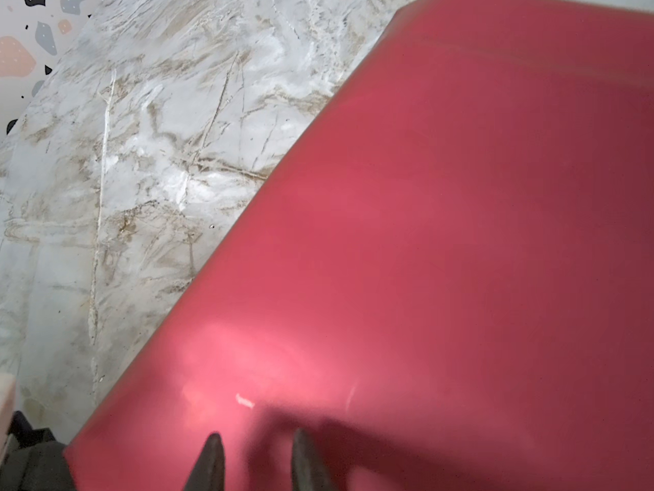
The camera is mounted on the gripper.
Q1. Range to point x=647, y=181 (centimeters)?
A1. Approximately 10.6 cm.

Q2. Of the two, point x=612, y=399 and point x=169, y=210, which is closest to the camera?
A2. Point x=612, y=399.

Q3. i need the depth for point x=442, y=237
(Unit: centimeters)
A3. Approximately 10.5 cm.

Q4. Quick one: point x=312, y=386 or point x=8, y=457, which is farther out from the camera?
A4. Point x=8, y=457.

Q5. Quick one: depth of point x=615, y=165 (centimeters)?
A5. Approximately 10.9 cm.

